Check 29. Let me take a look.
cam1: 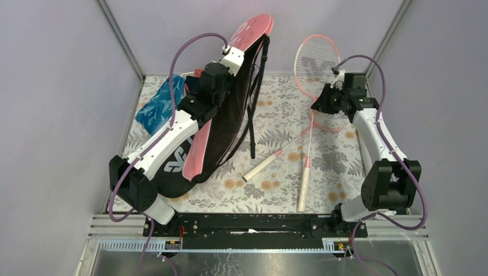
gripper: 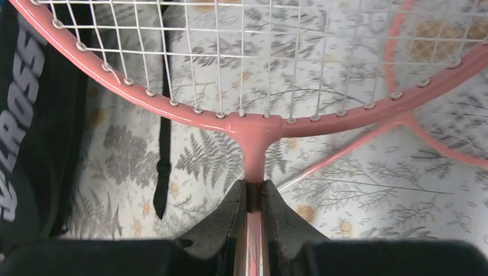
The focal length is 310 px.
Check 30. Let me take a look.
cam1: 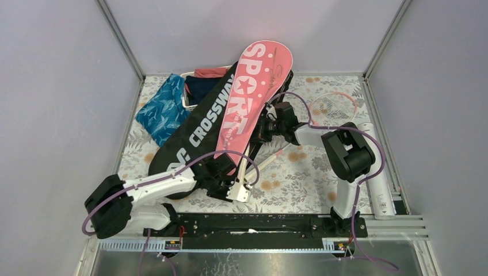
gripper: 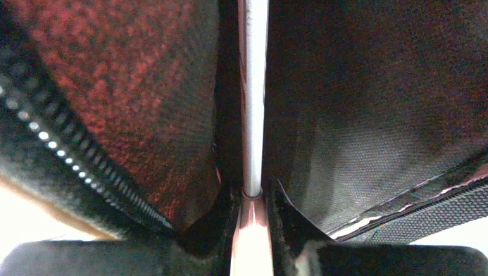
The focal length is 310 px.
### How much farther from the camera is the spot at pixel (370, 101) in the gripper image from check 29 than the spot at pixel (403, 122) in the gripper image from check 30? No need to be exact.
16 centimetres

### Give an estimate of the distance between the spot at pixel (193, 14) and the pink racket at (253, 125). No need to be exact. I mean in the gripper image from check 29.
32 centimetres

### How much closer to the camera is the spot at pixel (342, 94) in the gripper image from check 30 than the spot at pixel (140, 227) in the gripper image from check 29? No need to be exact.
29 centimetres

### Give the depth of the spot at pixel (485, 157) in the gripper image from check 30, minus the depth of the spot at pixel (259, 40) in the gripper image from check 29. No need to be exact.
-23 centimetres

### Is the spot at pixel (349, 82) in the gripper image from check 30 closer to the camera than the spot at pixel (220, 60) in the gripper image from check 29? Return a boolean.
true

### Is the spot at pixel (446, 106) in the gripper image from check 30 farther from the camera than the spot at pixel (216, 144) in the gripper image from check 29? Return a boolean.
false

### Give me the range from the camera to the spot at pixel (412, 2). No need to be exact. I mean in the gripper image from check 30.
13 centimetres

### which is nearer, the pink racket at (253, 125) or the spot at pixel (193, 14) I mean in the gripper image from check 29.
the pink racket at (253, 125)

